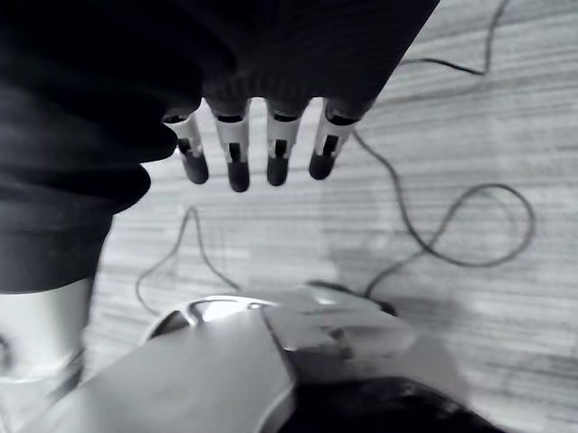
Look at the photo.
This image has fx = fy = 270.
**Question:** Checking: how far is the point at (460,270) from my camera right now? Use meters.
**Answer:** Around 0.497m.

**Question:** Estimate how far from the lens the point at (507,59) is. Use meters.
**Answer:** I'd estimate 0.470m.

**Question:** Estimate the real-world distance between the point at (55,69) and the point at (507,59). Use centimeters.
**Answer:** About 65.7cm, straight-line.

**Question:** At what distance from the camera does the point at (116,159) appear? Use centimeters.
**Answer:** Approximately 10.0cm.

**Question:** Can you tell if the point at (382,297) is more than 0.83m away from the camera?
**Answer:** No

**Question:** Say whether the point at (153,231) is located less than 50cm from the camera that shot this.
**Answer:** No

